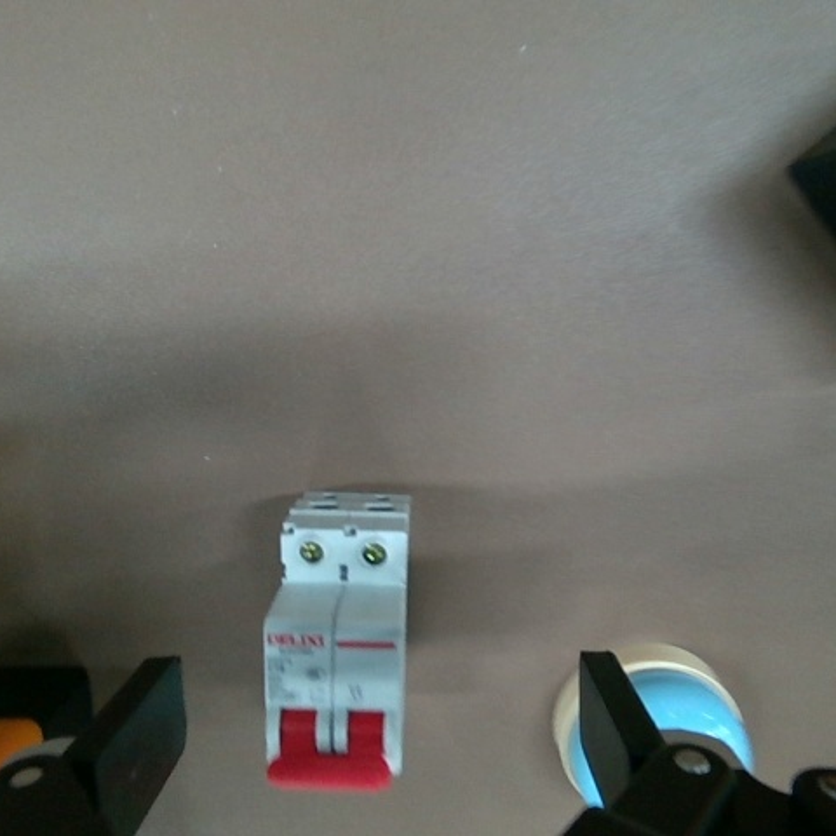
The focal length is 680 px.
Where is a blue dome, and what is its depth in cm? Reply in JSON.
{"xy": [683, 706], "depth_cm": 21.5}
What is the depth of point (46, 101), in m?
0.206
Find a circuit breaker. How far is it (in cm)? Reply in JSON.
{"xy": [337, 653], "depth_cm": 17.4}
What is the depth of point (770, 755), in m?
0.250
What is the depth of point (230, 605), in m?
0.240
